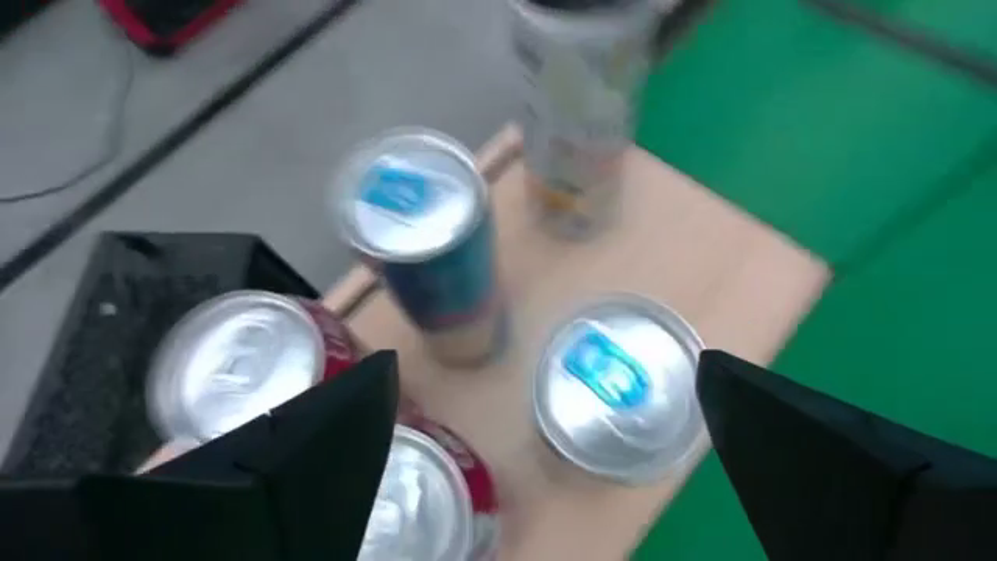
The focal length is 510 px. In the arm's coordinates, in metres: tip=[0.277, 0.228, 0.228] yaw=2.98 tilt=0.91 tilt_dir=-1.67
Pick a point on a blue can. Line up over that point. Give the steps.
Blue can: at (619, 391)
Where the gripper would land: (550, 420)
Offset right in the picture ≈ 0.019 m
Offset up in the picture ≈ 0.006 m
Picture right, in the arm's axes = (cos(yaw), sin(yaw)) = (cos(2.98), sin(2.98)) = (-0.987, 0.161)
Picture up, in the arm's axes = (-sin(yaw), cos(yaw)) = (-0.161, -0.987)
Move = offset right × picture right + offset up × picture up = 0.019 × (-0.987, 0.161) + 0.006 × (-0.161, -0.987) = (-0.020, -0.003) m
Goal = tip + move = (0.277, 0.228) + (-0.020, -0.003) = (0.257, 0.225) m
Distance to move = √((-0.020)² + (-0.003)²) = 0.02022 m
Lined up already (within 0.02 m)? 0.02022 ≥ 0.02, so no
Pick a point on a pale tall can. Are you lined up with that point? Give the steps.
Pale tall can: at (575, 109)
Where the gripper would land: (550, 420)
Offset right in the picture ≈ 0.017 m
Offset up in the picture ≈ 0.127 m
Picture right, in the arm's axes = (cos(yaw), sin(yaw)) = (cos(2.98), sin(2.98)) = (-0.987, 0.161)
Picture up, in the arm's axes = (-sin(yaw), cos(yaw)) = (-0.161, -0.987)
Move = offset right × picture right + offset up × picture up = 0.017 × (-0.987, 0.161) + 0.127 × (-0.161, -0.987) = (-0.037, -0.123) m
Goal = tip + move = (0.277, 0.228) + (-0.037, -0.123) = (0.240, 0.105) m
Distance to move = √((-0.037)² + (-0.123)²) = 0.128 m
Lined up (within 0.02 m)? 0.128 ≥ 0.02, so no
